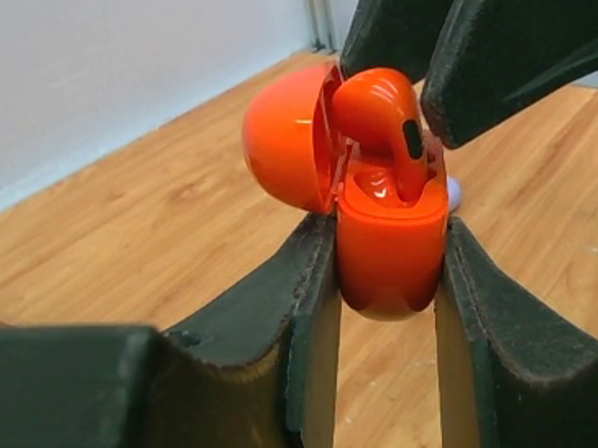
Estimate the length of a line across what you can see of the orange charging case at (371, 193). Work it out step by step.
True size ≈ 4.7 cm
Edge pixels: (286, 77), (438, 283)
Size in pixels = √((438 − 286)² + (283 − 77)²) = 256 px
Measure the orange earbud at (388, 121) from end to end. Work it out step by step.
True size ≈ 2.1 cm
Edge pixels: (350, 79), (426, 163)
Size in pixels = √((426 − 350)² + (163 − 79)²) = 113 px
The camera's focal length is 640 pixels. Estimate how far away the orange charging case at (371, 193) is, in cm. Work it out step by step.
Distance = focal length × true size ÷ size in pixels = 640 × 4.7 ÷ 256 = 11.8 cm
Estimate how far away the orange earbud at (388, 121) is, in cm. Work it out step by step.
Distance = focal length × true size ÷ size in pixels = 640 × 2.1 ÷ 113 = 11.9 cm
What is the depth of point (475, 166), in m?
0.613
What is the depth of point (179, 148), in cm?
71.3
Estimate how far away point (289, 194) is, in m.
0.113
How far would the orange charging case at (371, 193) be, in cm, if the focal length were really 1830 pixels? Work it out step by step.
Distance = focal length × true size ÷ size in pixels = 1830 × 4.7 ÷ 256 = 33.6 cm
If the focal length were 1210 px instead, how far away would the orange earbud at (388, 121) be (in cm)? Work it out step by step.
Distance = focal length × true size ÷ size in pixels = 1210 × 2.1 ÷ 113 = 22.5 cm
